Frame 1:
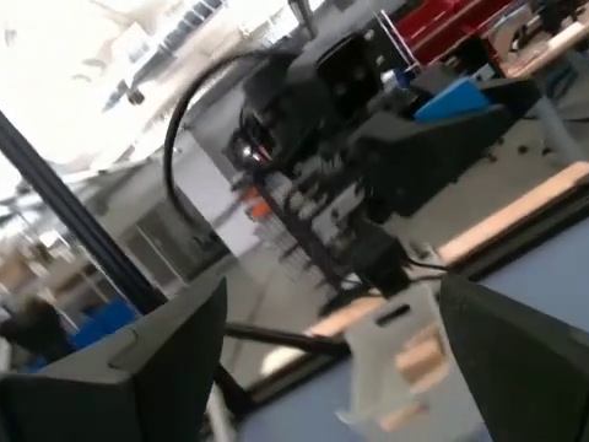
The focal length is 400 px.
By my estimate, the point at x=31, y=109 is 12 feet from the camera.
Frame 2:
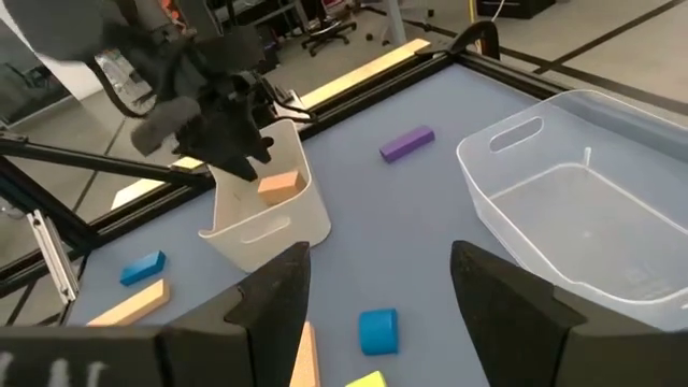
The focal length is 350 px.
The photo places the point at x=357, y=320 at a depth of 1 foot.
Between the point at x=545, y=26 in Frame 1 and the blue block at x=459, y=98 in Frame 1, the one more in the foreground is the blue block at x=459, y=98 in Frame 1.
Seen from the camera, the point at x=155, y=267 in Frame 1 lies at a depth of 16 feet.
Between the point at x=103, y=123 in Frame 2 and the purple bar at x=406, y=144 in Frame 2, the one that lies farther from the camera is the point at x=103, y=123 in Frame 2.
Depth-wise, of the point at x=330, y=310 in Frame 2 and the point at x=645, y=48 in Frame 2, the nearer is the point at x=330, y=310 in Frame 2.
